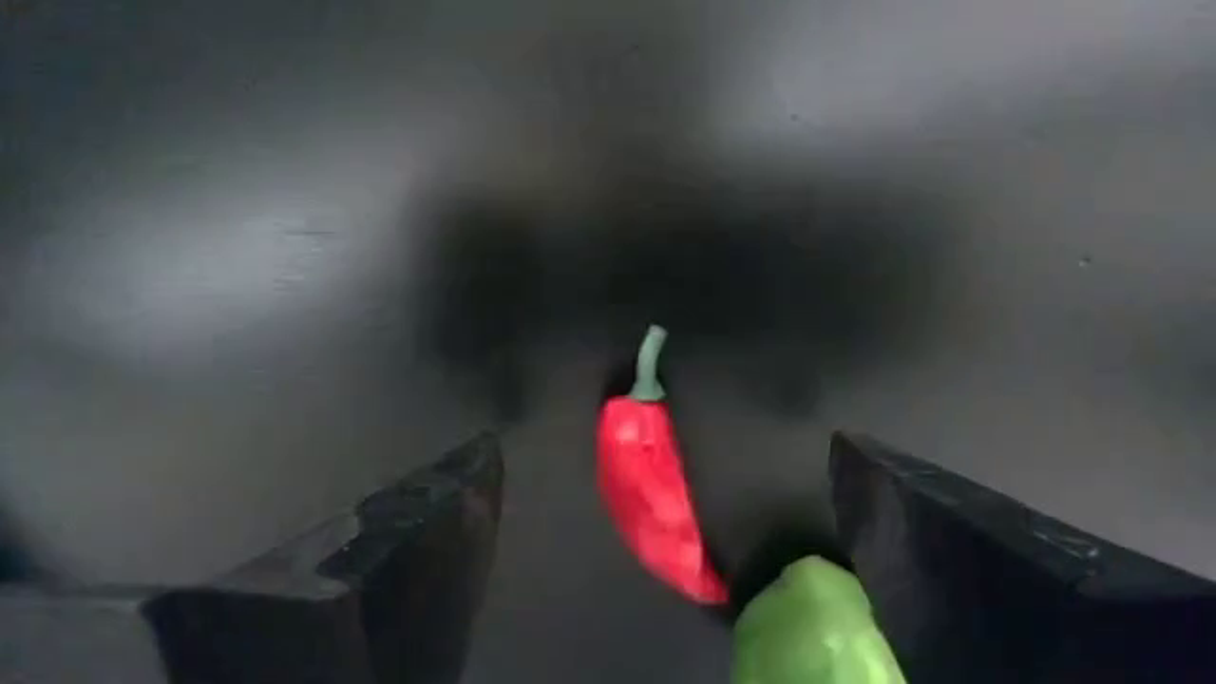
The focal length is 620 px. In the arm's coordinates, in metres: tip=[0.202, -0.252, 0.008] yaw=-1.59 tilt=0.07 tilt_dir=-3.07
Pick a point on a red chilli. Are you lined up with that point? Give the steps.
Red chilli: pixel (643, 487)
Spot straight below the gripper: (667, 435)
Gap right in the picture ≈ -0.004 m
Gap up in the picture ≈ -0.011 m
Picture right, in the arm's axes = (cos(yaw), sin(yaw)) = (cos(-1.59), sin(-1.59)) = (-0.019, -1.000)
Picture up, in the arm's axes = (-sin(yaw), cos(yaw)) = (1.000, -0.019)
Move = gap right · picture right + gap up · picture up = -0.004 · (-0.019, -1.000) + (-0.011) · (1.000, -0.019) = (-0.011, 0.004) m
Goal = tip + move = (0.202, -0.252) + (-0.011, 0.004) = (0.191, -0.248) m
Length of the move = √((-0.011)² + 0.004²) = 0.012 m
Lined up (within 0.02 m)? 0.012 < 0.02, so yes
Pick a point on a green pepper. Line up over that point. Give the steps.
Green pepper: pixel (808, 637)
Spot straight below the gripper: (667, 435)
Gap right in the picture ≈ 0.027 m
Gap up in the picture ≈ -0.034 m
Picture right, in the arm's axes = (cos(yaw), sin(yaw)) = (cos(-1.59), sin(-1.59)) = (-0.019, -1.000)
Picture up, in the arm's axes = (-sin(yaw), cos(yaw)) = (1.000, -0.019)
Move = gap right · picture right + gap up · picture up = 0.027 · (-0.019, -1.000) + (-0.034) · (1.000, -0.019) = (-0.035, -0.026) m
Goal = tip + move = (0.202, -0.252) + (-0.035, -0.026) = (0.167, -0.278) m
Length of the move = √((-0.035)² + (-0.026)²) = 0.044 m
Already lined up (within 0.02 m)? 0.044 ≥ 0.02, so no
